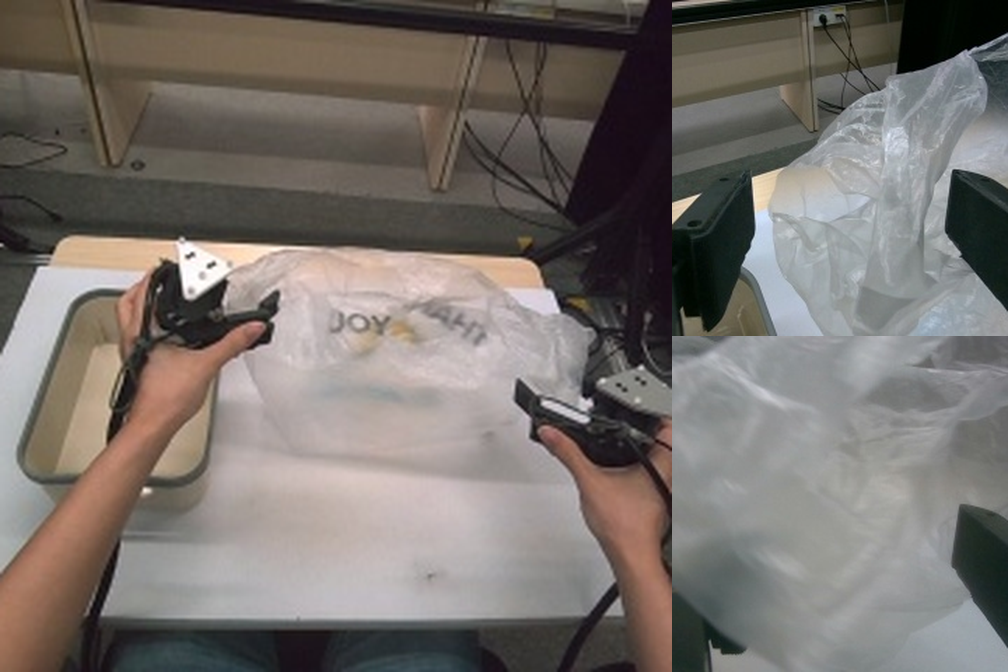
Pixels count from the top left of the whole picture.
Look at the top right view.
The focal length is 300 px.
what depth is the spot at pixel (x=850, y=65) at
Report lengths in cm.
163.6 cm
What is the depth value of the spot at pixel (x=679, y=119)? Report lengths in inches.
77.9 in
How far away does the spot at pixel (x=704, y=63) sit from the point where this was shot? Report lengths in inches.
53.0 in
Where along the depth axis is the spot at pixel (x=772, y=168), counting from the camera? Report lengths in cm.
156.8 cm
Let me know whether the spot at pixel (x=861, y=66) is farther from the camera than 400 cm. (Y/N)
N
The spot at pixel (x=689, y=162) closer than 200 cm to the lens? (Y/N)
Y
